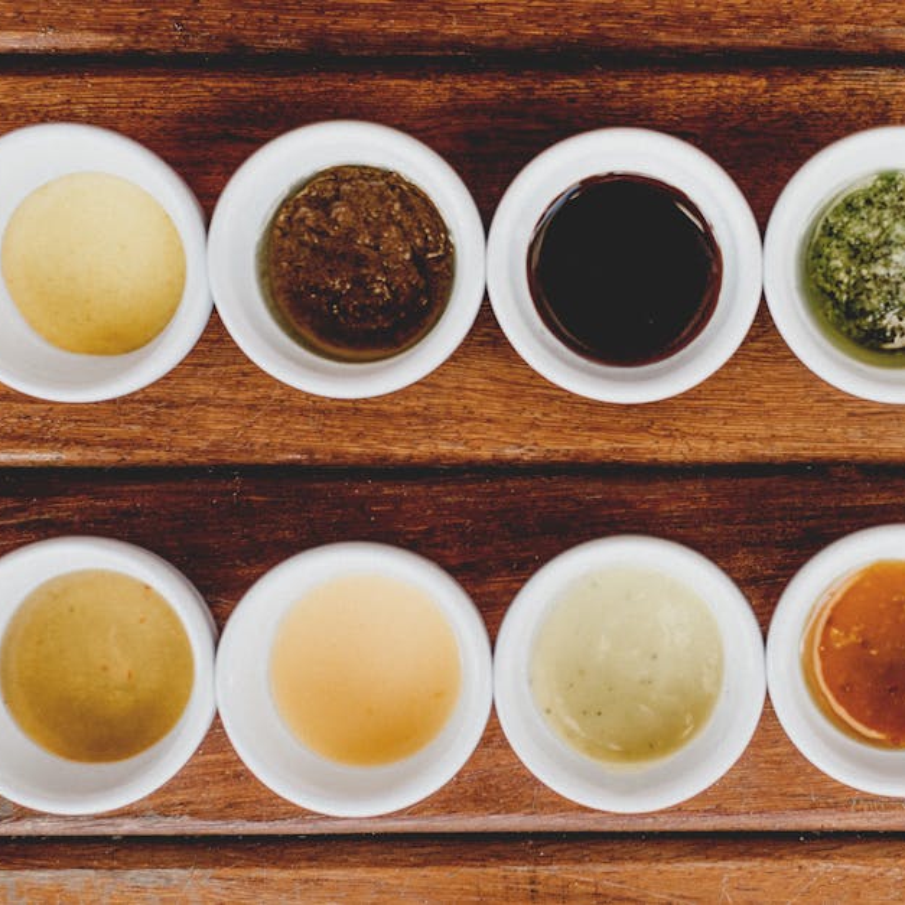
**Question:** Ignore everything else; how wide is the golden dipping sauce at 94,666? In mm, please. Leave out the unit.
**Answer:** 49

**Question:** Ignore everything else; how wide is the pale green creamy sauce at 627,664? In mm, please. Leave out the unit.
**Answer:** 48

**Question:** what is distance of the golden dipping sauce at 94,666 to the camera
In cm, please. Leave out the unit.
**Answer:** 31.5

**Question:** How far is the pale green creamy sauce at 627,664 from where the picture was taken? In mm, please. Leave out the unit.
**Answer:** 315

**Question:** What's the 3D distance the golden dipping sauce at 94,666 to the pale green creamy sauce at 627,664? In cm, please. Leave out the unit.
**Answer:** 13.5

